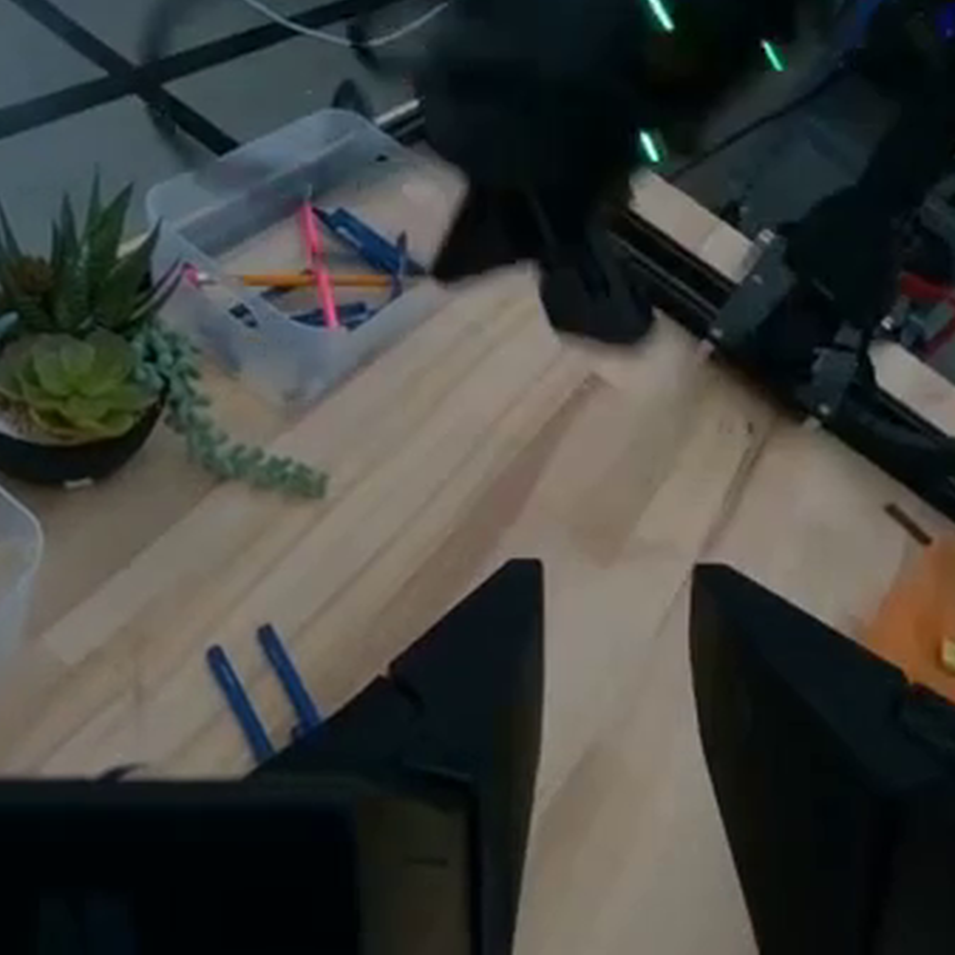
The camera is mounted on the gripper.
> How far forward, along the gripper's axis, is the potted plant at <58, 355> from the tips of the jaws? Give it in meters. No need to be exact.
about 0.33 meters
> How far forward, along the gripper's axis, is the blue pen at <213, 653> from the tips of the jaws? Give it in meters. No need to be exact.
about 0.30 meters
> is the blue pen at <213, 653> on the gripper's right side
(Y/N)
N
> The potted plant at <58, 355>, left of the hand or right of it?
left
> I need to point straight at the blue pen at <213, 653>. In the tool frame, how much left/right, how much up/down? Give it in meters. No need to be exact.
0.18 meters left and 0.20 meters down
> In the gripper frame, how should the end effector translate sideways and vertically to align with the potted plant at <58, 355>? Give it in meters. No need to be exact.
0.25 meters left and 0.05 meters down
